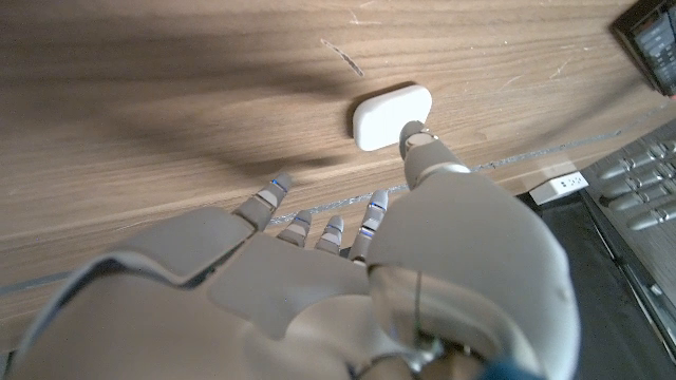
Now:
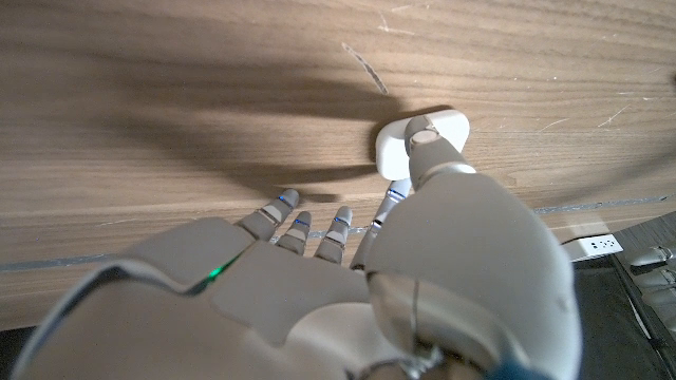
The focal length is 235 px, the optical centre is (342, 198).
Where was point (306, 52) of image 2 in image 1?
[290, 51]
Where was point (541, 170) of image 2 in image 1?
[506, 123]
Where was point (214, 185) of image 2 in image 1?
[218, 178]
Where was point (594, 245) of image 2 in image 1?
[563, 184]
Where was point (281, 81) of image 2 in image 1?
[270, 79]
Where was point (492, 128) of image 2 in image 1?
[458, 92]
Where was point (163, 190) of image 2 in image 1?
[172, 189]
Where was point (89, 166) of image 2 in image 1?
[105, 177]
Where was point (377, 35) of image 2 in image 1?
[349, 28]
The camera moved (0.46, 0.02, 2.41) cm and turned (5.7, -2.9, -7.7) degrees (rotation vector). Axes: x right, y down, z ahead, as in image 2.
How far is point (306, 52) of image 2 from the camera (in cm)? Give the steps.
Same point in image 1: (290, 51)
Lens distortion: small, but non-square pixels can throw off triangulation
Estimated depth ≈ 11.0 cm
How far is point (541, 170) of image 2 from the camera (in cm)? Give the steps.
Same point in image 1: (506, 123)
Lens distortion: small
With the camera's turn undone = (506, 123) rotated by (-5.7, 2.9, 7.7) degrees = (528, 169)
Parallax in x = 528 - 541 = -13 px
Pixels from centre = 528 - 342 = 186 px
Depth = (focal length · move right - pixels from centre · move ahead) / parallax = (235 · 0.46 - 186 · 2.41) / (-13) = (108.1 - 448.26) / (-13) = -340.16 / (-13) = 26.2 cm
